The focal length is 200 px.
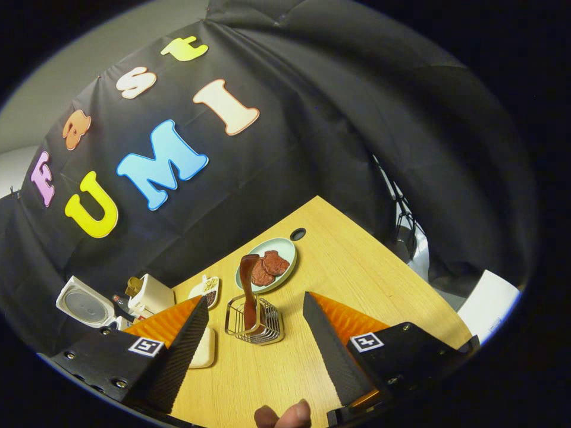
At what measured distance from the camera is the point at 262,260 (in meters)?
0.54

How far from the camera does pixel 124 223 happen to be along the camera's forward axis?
24.53 inches

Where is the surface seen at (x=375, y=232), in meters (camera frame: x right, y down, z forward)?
(0.428, 0.093, 0.833)

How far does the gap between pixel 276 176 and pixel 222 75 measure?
572 mm

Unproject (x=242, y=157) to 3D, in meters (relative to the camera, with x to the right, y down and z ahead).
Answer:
(-0.161, -0.255, 0.710)

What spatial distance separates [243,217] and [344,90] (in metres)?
0.68

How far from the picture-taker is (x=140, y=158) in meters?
0.59

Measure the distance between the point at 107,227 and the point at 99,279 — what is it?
1.301 feet

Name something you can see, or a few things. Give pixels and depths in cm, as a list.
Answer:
- table [376,280]: 31.8 cm
- wooden spoon [245,279]: 27.8 cm

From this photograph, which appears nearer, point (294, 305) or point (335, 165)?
point (294, 305)

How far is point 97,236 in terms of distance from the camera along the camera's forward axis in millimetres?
563

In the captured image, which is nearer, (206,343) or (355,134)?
(206,343)

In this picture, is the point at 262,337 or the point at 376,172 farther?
the point at 376,172

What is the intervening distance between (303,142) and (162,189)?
0.62m

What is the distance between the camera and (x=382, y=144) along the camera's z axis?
541 mm

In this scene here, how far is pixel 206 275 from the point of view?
2.189ft

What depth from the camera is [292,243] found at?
1.677 feet

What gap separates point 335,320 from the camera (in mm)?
100
